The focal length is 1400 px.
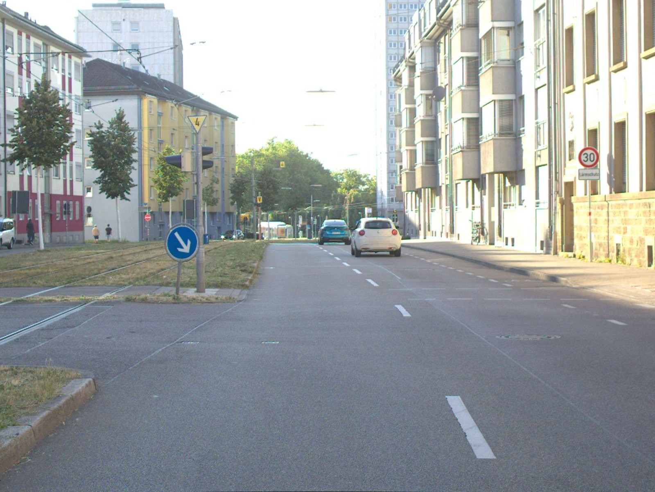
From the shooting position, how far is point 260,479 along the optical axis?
8.09m

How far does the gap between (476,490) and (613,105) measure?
33.1m

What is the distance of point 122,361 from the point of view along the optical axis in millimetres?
14125

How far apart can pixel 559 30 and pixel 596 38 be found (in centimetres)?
483

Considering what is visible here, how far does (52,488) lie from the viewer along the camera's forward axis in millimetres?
7759

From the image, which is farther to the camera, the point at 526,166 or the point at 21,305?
the point at 526,166

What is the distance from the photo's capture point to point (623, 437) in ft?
31.9

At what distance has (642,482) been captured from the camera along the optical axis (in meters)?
8.23

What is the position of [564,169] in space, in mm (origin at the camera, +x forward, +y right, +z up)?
(46407, 7829, 2492)

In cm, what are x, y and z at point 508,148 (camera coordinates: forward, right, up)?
(5359, 688, 369)

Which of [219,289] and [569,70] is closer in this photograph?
[219,289]

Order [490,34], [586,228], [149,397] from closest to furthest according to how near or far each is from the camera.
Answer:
[149,397] → [586,228] → [490,34]

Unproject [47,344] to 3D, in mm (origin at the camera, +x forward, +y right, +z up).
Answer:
(16020, -3211, -1115)

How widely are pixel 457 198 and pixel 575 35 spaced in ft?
107

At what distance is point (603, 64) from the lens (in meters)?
41.4

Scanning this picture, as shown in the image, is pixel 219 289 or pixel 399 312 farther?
pixel 219 289

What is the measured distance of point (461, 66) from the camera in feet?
249

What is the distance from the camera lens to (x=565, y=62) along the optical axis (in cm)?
4624

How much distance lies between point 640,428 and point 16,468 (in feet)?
15.0

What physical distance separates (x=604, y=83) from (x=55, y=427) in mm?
33281

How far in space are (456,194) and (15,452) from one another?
7078cm

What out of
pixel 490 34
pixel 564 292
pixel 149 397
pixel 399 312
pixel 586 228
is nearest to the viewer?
pixel 149 397

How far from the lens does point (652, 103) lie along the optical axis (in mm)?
35457
